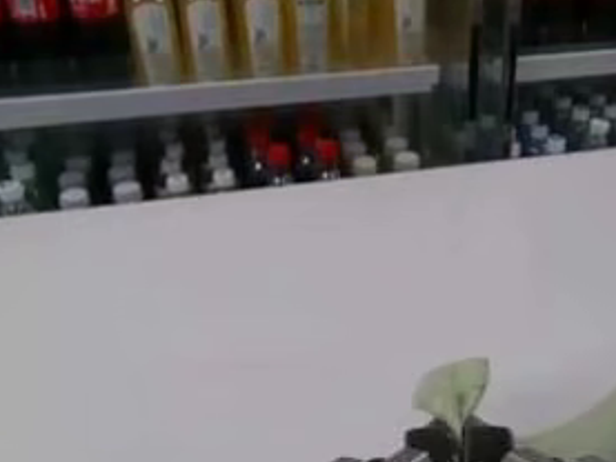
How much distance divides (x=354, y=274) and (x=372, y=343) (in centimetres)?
7.3

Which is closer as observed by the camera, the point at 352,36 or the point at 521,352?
the point at 521,352

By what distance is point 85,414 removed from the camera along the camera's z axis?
1.226 feet

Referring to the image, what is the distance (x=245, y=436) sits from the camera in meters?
0.353

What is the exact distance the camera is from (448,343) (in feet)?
1.324

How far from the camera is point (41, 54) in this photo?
41.18 inches

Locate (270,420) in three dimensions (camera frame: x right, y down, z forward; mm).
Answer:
(-17, 93, 360)

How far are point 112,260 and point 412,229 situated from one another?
20.3cm

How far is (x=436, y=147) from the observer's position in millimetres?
1200

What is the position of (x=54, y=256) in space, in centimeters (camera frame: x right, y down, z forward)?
(-16.4, 1.8, 51.1)

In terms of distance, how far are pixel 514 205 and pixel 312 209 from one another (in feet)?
0.502

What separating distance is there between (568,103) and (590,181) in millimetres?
811

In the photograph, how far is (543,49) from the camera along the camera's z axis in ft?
3.788

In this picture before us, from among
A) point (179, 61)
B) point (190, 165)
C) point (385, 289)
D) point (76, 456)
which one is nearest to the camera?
point (76, 456)

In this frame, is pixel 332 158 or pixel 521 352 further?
pixel 332 158

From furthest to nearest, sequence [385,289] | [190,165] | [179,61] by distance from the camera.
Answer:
1. [190,165]
2. [179,61]
3. [385,289]

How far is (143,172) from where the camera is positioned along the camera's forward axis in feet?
4.048

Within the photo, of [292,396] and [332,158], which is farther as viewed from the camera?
[332,158]

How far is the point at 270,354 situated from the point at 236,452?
72 mm

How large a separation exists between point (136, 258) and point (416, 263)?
18.4 centimetres

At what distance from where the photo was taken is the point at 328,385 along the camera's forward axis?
38.0 cm

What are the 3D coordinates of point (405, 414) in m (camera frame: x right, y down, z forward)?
(0.049, 0.091, 0.358)

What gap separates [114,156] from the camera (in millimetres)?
1235
